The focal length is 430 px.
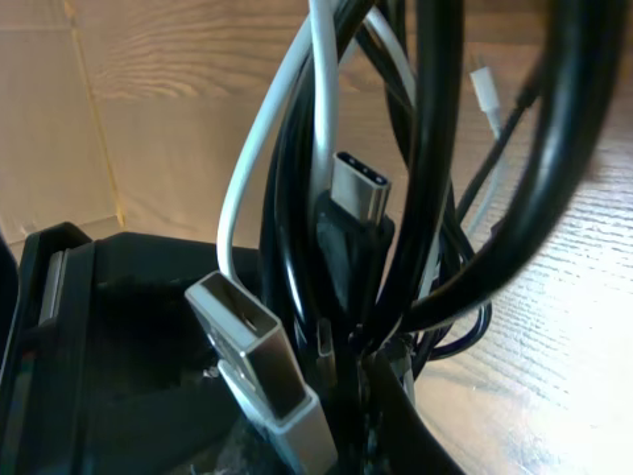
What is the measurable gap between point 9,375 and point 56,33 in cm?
90.5

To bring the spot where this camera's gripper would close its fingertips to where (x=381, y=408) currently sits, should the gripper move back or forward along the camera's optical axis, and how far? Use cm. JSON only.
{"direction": "back", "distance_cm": 2.5}

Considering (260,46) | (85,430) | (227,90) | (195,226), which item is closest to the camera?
(85,430)

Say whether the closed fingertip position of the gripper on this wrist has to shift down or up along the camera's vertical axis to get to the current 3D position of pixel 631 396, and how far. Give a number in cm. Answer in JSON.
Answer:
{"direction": "down", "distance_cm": 4.3}

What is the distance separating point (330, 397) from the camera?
0.079 meters

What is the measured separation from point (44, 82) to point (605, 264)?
0.939m

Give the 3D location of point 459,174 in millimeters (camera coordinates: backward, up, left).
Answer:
(-245, 36, -82)

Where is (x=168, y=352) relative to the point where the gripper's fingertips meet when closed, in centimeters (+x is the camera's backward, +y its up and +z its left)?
(-3.6, -0.1, 4.5)

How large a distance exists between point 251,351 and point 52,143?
37.08 inches

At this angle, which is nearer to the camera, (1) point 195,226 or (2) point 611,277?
(2) point 611,277

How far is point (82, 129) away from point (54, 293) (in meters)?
0.876

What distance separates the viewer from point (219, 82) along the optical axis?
0.427 metres

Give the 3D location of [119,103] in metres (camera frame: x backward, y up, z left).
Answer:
(-0.716, 0.226, 0.333)

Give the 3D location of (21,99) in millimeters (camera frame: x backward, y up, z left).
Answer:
(-786, 257, 549)

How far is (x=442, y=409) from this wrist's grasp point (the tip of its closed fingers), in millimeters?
259

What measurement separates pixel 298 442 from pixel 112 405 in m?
0.059

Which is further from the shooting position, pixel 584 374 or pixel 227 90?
pixel 227 90

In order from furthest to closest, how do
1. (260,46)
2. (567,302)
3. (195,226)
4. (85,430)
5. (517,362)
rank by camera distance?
(195,226) > (260,46) > (517,362) > (567,302) > (85,430)

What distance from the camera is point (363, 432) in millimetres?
64

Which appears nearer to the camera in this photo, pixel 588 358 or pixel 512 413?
pixel 588 358

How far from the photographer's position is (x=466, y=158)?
0.781 feet

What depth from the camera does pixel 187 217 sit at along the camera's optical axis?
0.621m

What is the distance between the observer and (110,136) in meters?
0.827

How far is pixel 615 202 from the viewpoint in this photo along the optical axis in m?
0.187

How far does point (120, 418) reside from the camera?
0.096m

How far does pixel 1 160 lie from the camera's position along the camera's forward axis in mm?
790

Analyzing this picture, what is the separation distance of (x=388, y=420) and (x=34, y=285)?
10.6cm
